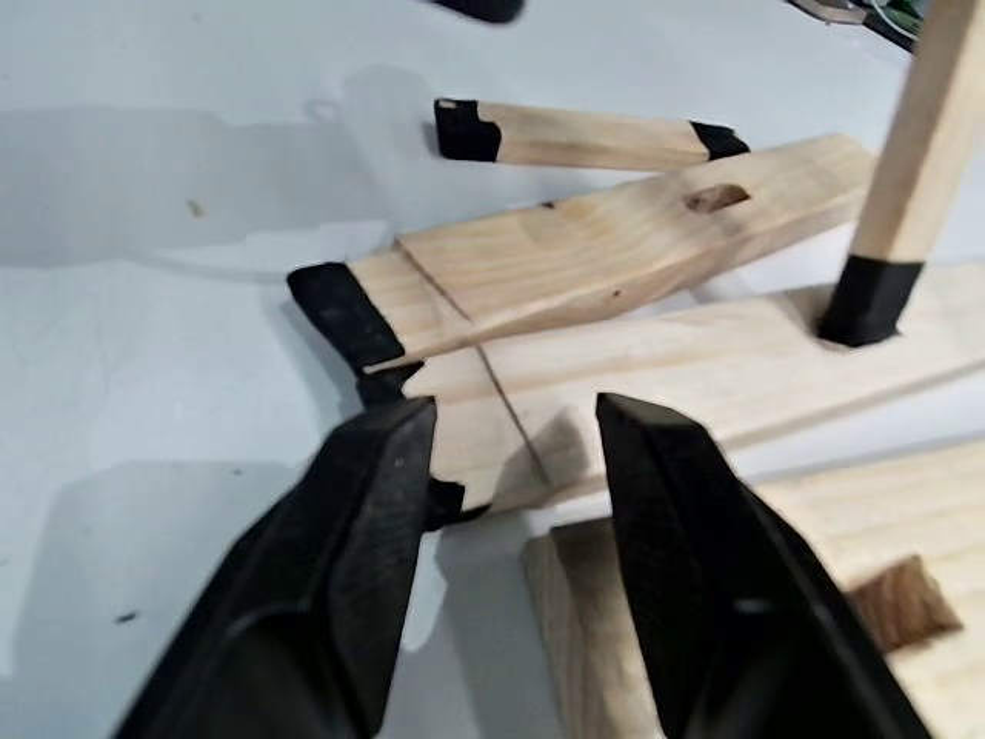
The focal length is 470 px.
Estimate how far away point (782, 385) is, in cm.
13.3
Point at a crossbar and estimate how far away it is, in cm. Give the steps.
Location: (901, 140)
Endpoints: (879, 161), (956, 188)
Size in pixels = sqrt((956 - 879)**2 + (188 - 161)**2) = 82 px
Actual size ~ 2.0 cm
Depth = focal length * actual size / size in pixels = 470 * 2.0 / 82 = 11.5 cm
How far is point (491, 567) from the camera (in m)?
0.109
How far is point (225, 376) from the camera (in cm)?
12.3
